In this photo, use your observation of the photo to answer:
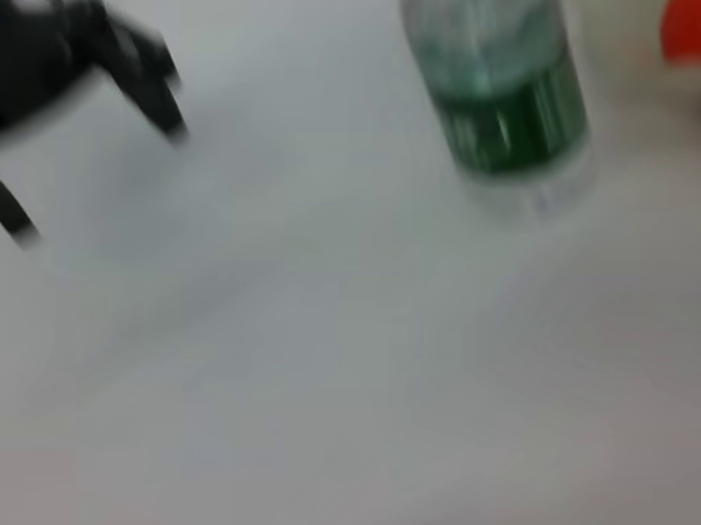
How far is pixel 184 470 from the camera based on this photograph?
398mm

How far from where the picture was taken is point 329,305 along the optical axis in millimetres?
427

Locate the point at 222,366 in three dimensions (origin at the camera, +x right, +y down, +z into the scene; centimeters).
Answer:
(-5.5, 4.5, 42.5)

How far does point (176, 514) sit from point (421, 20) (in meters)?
0.209

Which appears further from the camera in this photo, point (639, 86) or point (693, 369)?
point (639, 86)

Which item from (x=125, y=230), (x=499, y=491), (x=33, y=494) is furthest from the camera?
(x=125, y=230)

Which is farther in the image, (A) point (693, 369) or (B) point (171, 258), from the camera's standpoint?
(B) point (171, 258)

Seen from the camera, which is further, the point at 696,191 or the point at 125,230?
the point at 125,230

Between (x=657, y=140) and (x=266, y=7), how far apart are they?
0.263 metres

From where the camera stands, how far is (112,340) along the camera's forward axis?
0.456 meters

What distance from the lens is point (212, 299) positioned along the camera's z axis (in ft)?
1.481

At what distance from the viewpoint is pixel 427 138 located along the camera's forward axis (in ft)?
1.548

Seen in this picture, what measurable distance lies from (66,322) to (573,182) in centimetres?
24.3

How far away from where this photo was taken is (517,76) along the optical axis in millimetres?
368

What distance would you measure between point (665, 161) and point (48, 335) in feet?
0.950

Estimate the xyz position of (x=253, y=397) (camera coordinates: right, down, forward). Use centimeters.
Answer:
(-4.0, 5.6, 40.9)

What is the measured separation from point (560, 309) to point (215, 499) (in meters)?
0.151

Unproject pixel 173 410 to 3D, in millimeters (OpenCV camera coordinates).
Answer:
(-75, 62, 418)

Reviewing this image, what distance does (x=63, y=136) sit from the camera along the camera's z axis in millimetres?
573

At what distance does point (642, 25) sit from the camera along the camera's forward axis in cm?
45.1

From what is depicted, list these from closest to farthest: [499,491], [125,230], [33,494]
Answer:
[499,491], [33,494], [125,230]

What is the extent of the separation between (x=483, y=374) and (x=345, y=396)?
0.055 m

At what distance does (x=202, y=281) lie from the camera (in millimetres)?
461
